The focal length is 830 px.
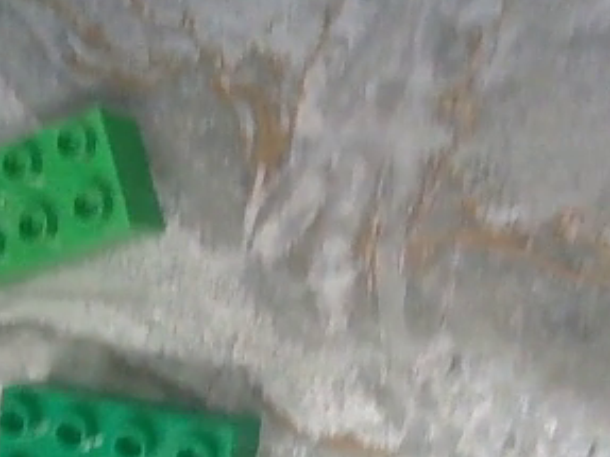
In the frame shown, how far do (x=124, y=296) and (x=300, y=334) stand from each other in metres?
0.05

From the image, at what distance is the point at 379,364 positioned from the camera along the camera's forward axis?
0.20 metres

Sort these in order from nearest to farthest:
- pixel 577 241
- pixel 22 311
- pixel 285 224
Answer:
1. pixel 577 241
2. pixel 285 224
3. pixel 22 311

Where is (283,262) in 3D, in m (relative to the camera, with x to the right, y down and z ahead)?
(-0.005, 0.009, 0.212)

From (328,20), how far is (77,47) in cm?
7.1

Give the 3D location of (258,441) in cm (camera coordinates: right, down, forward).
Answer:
(-1.2, 5.4, 20.9)

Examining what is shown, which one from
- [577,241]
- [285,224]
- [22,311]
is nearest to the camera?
[577,241]

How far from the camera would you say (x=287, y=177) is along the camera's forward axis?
0.21 m

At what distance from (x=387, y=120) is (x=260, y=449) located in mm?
89

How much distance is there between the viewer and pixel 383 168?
0.675 ft

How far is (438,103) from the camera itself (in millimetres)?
203

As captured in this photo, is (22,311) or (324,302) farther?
(22,311)

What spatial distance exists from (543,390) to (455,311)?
0.03 m

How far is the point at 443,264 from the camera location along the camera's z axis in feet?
0.65

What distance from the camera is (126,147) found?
215 millimetres

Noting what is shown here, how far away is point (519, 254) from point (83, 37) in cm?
13.1

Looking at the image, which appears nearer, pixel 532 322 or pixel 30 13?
pixel 532 322

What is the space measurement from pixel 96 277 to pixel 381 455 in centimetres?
9.0

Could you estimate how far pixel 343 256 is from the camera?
0.679 feet

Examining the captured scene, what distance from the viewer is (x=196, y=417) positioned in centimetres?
19.9

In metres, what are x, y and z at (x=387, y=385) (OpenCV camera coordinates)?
(0.020, 0.039, 0.201)

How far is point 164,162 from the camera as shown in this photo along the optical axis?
223mm

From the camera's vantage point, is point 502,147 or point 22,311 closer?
point 502,147
